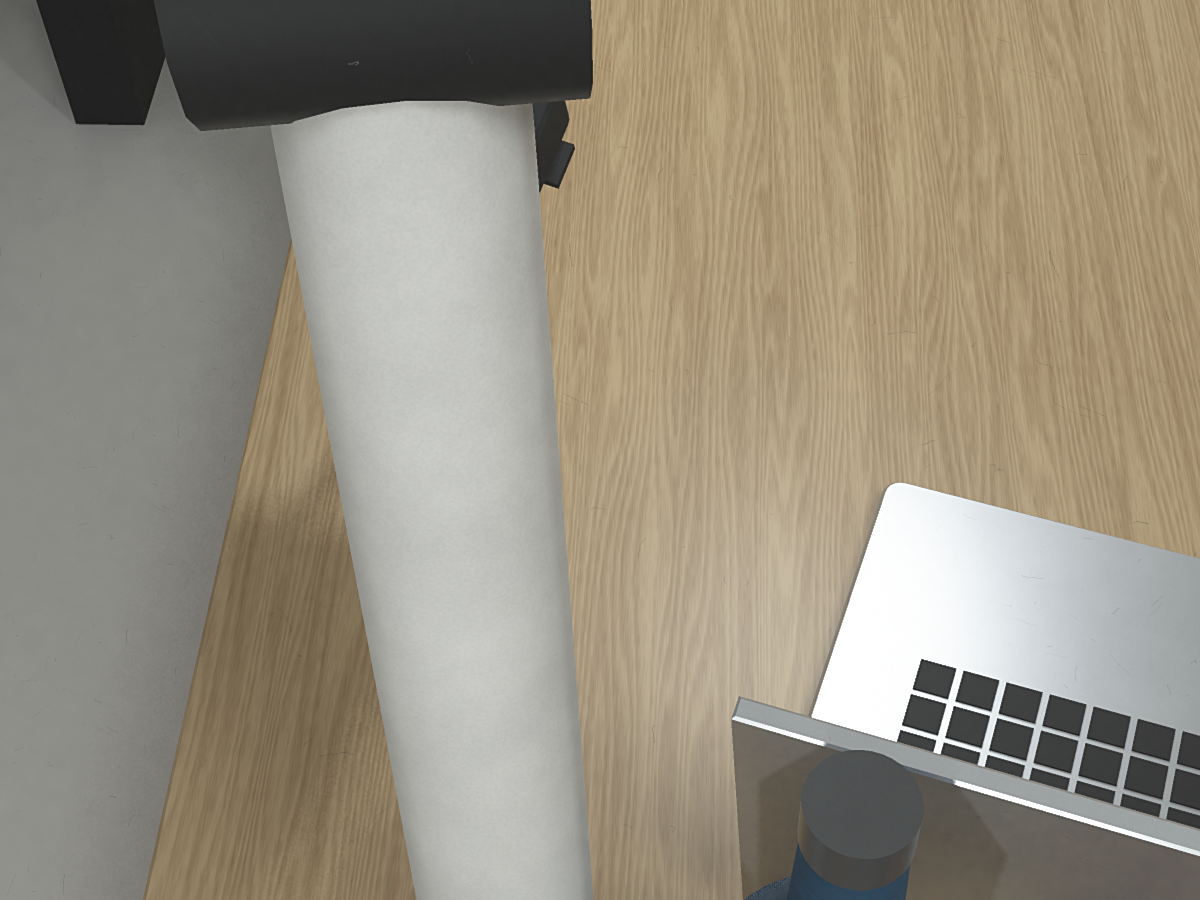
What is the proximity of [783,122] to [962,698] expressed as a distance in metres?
0.40

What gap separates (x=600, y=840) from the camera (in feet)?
2.57

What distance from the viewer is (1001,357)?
948mm

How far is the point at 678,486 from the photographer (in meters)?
0.90

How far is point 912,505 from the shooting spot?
0.88 metres

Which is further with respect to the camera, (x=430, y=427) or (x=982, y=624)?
(x=982, y=624)

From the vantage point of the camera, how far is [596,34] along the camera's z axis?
3.673ft

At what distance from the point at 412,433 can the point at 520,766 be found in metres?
0.11

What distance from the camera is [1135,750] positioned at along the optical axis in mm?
789

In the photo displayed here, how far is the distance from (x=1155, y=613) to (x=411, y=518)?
542 millimetres

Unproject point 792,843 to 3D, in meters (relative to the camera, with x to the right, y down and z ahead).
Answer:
(0.068, 0.139, 0.657)

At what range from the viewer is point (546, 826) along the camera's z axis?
45.7 centimetres

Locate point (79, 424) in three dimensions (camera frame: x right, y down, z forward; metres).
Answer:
(-0.598, -0.029, 2.136)

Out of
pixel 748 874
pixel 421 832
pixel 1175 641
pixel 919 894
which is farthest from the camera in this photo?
pixel 1175 641

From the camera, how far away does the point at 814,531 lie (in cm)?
88.2

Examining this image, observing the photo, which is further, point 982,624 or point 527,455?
point 982,624

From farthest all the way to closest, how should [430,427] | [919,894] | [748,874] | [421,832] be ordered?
1. [748,874]
2. [919,894]
3. [421,832]
4. [430,427]

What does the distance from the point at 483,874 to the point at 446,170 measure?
0.680ft

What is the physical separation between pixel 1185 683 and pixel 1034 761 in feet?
0.27

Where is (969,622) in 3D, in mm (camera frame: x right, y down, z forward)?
(166, 77, 833)

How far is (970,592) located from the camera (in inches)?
33.21

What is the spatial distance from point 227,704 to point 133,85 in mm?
1734

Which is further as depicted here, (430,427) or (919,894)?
(919,894)
